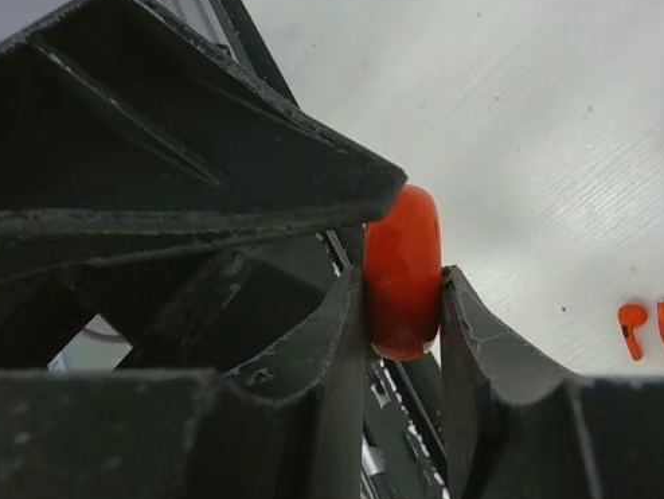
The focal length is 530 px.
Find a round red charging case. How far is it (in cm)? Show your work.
Pixel: (403, 271)
Opposite edges: (363, 272), (442, 272)
Size in pixels = 442 - 363 = 79 px
Physical size ≈ 2.0 cm
Depth = focal length × physical size / size in pixels = 530 × 2.0 / 79 = 13.4 cm
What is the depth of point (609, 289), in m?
0.319
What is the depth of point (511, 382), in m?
0.071
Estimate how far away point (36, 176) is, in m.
0.101
